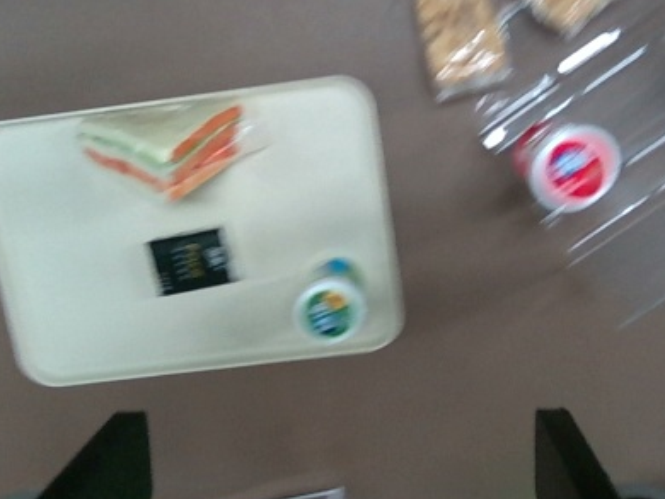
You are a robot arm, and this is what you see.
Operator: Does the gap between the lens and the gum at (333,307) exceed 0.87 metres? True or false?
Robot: False
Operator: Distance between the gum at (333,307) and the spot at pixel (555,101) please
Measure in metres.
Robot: 0.275 metres
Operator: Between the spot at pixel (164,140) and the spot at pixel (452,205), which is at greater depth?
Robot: The spot at pixel (452,205)
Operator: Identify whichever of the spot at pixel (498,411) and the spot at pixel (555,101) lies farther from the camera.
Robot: The spot at pixel (498,411)
